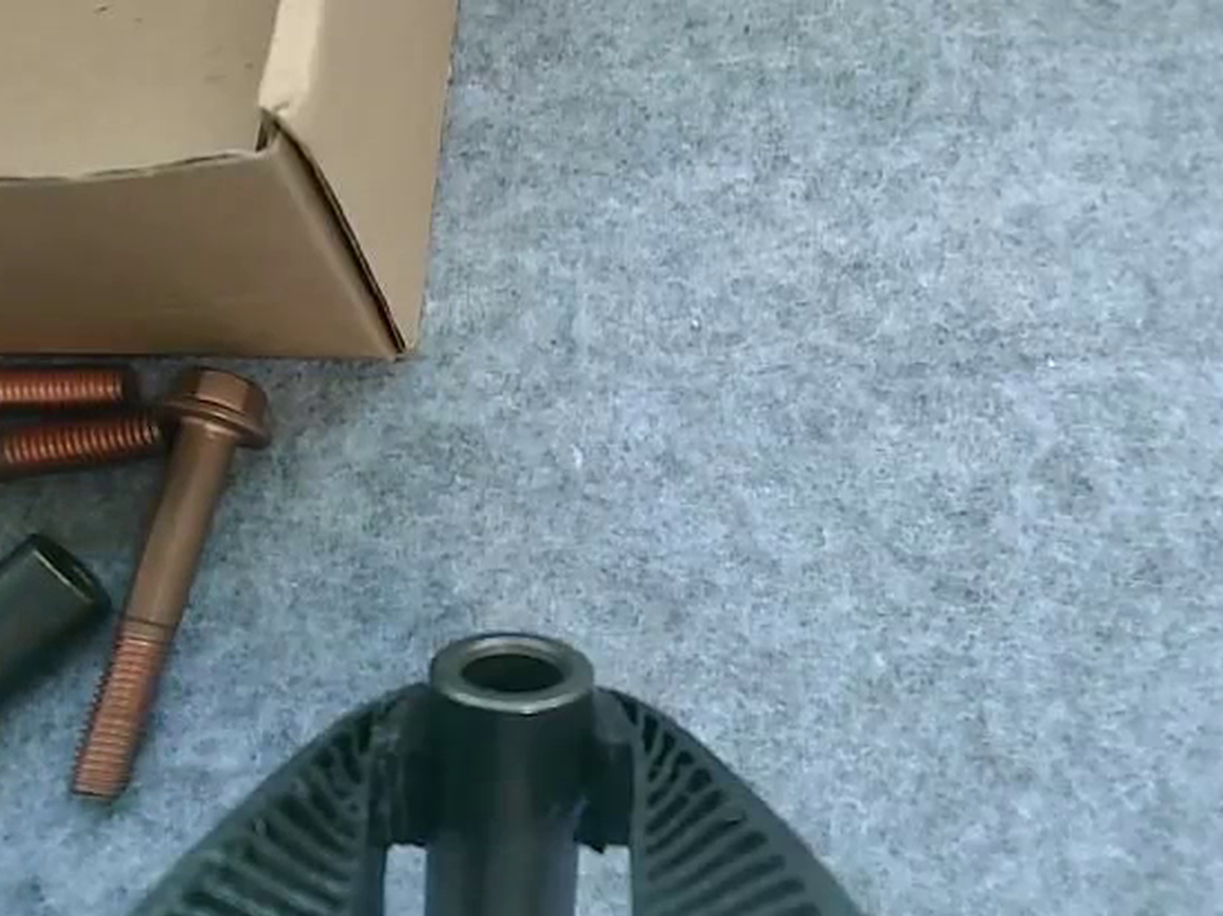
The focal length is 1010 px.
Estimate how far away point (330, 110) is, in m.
0.133
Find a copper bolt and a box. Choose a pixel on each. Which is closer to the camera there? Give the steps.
Copper bolt: pixel (221, 410), depth ≈ 17.3 cm
Box: pixel (136, 176), depth ≈ 13.1 cm
Compare the depths: 13.1 < 17.3
Answer: box
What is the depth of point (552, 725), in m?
0.110
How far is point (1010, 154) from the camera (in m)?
0.193
